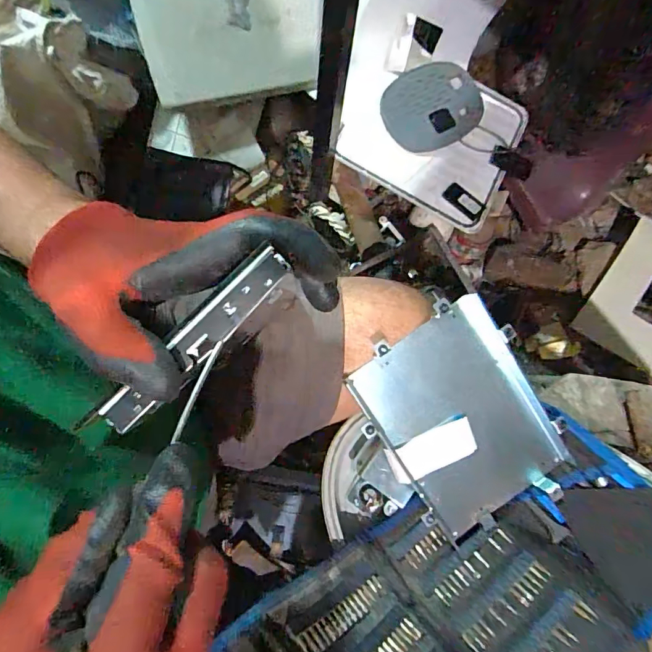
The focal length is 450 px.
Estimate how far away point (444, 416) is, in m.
0.407
